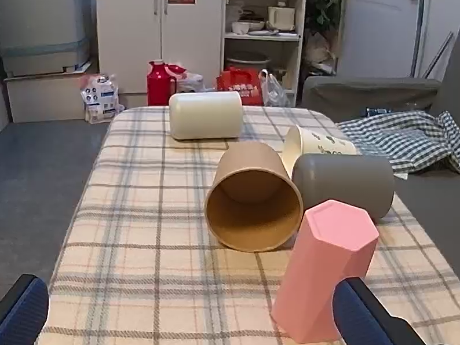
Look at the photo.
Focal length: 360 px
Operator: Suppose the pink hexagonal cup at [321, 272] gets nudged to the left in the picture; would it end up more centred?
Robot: yes
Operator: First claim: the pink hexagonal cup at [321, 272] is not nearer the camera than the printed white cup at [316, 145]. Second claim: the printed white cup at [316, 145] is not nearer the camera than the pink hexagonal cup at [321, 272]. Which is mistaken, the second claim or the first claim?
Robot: the first claim
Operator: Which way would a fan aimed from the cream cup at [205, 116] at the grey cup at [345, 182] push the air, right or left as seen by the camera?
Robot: right
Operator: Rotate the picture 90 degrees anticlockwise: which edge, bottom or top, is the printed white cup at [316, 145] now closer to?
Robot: top
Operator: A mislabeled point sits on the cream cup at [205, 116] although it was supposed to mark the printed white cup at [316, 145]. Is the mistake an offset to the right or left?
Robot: left
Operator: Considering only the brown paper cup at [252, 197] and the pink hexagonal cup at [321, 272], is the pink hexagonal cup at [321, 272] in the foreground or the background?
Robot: the foreground
